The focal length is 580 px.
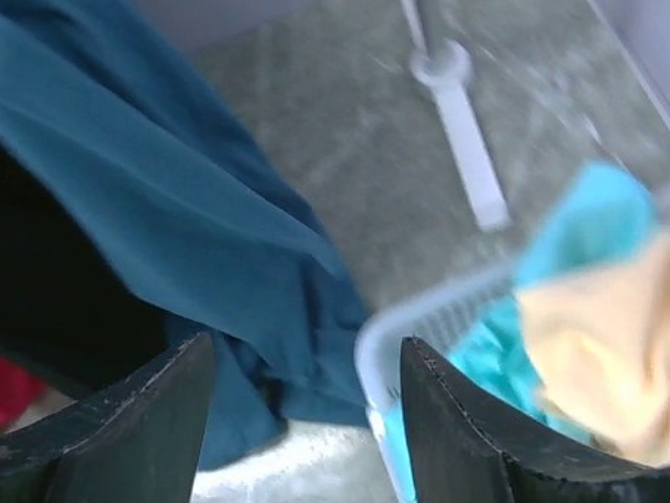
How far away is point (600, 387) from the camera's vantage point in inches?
13.10

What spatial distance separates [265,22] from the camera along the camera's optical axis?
71.5 cm

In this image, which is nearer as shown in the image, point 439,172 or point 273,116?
point 439,172

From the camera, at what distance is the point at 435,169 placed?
1.907ft

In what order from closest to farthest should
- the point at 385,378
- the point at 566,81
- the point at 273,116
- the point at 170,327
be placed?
the point at 385,378
the point at 170,327
the point at 566,81
the point at 273,116

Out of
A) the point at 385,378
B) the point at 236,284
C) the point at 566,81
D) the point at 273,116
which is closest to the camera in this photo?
the point at 236,284

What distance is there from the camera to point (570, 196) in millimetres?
393

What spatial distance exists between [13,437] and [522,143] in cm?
55.1

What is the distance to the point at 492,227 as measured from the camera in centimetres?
54.2

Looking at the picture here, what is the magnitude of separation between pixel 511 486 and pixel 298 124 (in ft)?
2.004

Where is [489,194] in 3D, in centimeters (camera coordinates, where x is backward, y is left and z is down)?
(-53.4, -14.1, -5.1)

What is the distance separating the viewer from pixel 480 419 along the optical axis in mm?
89

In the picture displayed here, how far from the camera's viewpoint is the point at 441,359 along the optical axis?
0.405 ft

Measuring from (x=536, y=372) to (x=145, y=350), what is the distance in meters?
0.294

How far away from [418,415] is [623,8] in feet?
2.052

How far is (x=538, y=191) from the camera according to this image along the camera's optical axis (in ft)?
1.786

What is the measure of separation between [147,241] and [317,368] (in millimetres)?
233

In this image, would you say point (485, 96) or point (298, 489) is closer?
point (298, 489)

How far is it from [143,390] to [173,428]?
1.5 centimetres

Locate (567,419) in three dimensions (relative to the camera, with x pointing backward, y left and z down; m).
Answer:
(-0.349, -0.141, 0.103)

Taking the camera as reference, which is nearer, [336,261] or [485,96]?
[336,261]

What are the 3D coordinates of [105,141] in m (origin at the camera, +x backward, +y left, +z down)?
(-0.231, 0.092, -0.044)

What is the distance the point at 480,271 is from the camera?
42.1 centimetres
